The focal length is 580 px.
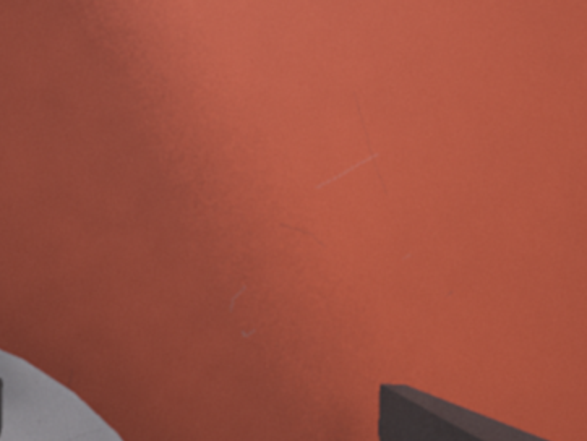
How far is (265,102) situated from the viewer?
0.146 m

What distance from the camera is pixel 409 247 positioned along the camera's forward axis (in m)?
0.154

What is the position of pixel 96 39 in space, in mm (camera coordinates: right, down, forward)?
(-49, -45, 139)

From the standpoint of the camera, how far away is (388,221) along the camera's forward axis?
15.2cm

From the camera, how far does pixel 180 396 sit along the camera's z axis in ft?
0.476

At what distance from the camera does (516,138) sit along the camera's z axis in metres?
0.157

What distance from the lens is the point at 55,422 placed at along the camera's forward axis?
124 millimetres

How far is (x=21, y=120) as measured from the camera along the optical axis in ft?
0.447

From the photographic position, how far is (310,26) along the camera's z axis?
14.7 cm

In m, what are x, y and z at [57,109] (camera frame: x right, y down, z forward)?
(-0.058, -0.028, 0.138)

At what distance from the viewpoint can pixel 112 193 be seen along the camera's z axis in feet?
0.461

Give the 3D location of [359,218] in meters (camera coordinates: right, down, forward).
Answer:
(0.016, -0.001, 0.151)
